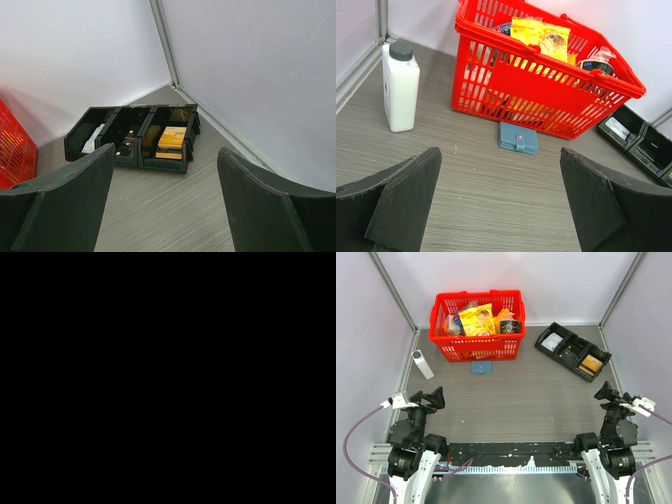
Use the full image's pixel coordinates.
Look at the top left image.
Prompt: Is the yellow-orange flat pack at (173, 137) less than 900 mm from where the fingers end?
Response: yes

